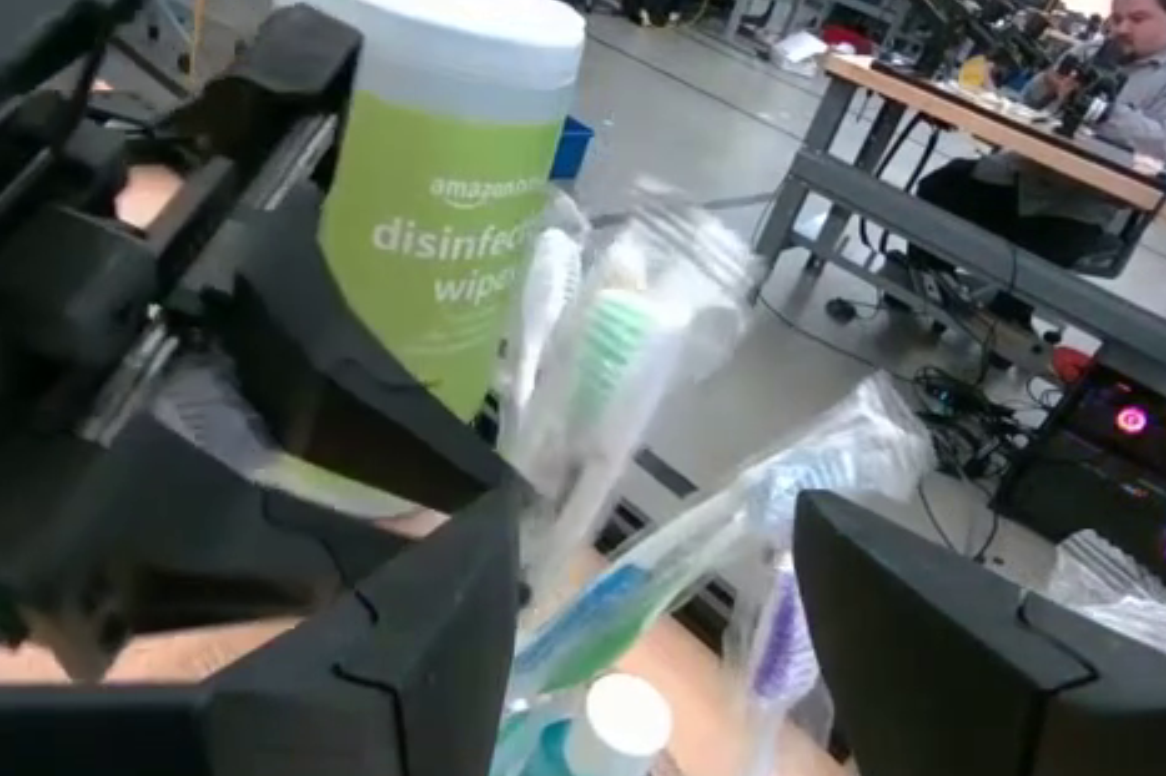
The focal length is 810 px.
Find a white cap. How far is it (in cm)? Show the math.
Position in the image: (620, 727)
Opposite edges: (577, 714), (655, 753)
Span in pixels = sqrt((655 - 577)**2 + (753 - 714)**2) = 87 px
Real span ~ 2.0 cm
Distance from the camera = focal length * real span / span in pixels = 810 * 2.0 / 87 = 18.6 cm
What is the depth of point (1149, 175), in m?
2.062
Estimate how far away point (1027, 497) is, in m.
2.173
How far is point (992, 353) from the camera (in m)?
2.666
